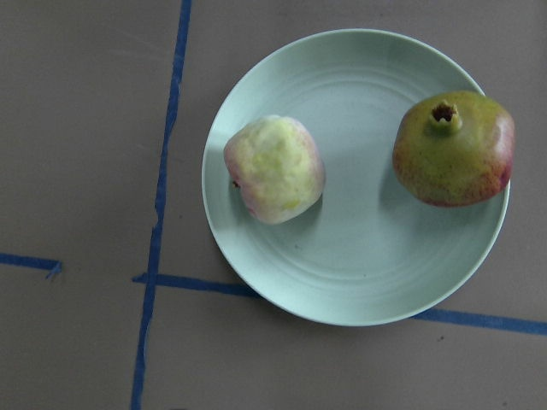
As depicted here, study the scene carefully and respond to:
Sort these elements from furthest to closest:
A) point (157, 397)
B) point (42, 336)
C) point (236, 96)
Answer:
point (42, 336) → point (157, 397) → point (236, 96)

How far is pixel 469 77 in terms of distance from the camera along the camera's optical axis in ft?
0.947

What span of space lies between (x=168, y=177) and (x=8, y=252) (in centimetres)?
17.4

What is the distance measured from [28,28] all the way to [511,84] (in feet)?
1.456

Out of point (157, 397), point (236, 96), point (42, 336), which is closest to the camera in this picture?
point (236, 96)

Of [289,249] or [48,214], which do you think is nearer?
[289,249]

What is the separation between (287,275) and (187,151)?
14.1 centimetres

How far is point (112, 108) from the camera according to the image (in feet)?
1.203

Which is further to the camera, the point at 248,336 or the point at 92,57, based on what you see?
the point at 92,57

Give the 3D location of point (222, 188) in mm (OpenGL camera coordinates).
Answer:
(-42, 12, -317)

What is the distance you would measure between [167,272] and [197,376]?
0.092 metres

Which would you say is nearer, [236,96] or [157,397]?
[236,96]

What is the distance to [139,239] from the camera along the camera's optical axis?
13.90 inches

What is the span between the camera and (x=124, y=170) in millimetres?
360

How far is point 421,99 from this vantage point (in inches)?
12.13

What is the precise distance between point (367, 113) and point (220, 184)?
13.1 centimetres

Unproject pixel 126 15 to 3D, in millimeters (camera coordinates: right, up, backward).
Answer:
(-140, 177, -371)

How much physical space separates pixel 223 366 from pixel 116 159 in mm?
207

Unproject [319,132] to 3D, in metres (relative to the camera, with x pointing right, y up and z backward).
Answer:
(0.037, 0.059, -0.326)

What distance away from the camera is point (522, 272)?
0.301 meters

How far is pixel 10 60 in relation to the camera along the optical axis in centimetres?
38.9

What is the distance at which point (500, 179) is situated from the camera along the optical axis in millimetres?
251

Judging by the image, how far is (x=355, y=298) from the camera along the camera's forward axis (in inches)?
11.89
